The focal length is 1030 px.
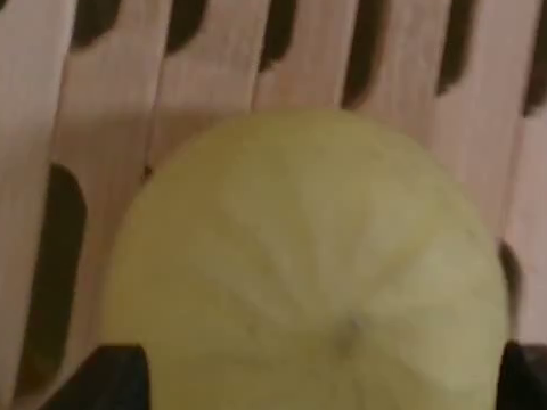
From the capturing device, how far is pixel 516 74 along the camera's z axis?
16.2 centimetres

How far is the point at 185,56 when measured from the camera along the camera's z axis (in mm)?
154

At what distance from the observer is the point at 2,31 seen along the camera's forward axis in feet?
0.49

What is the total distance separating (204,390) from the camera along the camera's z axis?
11.5cm

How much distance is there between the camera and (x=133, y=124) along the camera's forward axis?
0.15 m

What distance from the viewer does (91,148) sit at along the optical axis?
154 mm

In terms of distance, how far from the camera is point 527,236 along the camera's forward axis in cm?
16.5

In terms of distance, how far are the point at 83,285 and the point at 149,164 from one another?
0.069 feet

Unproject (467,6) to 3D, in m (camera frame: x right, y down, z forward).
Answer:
(0.031, -0.031, 0.160)

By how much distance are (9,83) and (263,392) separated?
0.07 metres

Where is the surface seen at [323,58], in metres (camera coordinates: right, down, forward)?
(0.008, -0.023, 0.157)

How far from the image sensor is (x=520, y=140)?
163 millimetres

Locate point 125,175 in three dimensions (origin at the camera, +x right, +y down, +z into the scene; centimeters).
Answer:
(-2.2, -0.4, 15.5)

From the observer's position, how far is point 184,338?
0.381 feet

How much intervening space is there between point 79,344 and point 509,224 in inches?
2.76
